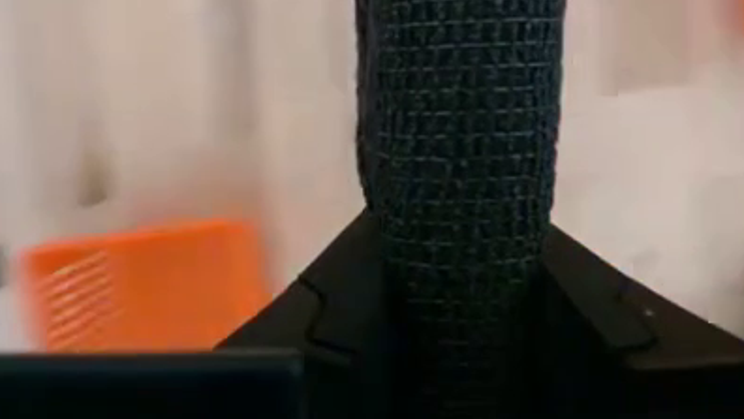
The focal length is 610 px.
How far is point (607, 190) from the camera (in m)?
0.321
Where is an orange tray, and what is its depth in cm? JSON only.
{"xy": [149, 290], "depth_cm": 33.5}
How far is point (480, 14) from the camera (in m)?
0.072
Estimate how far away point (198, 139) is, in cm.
33.4
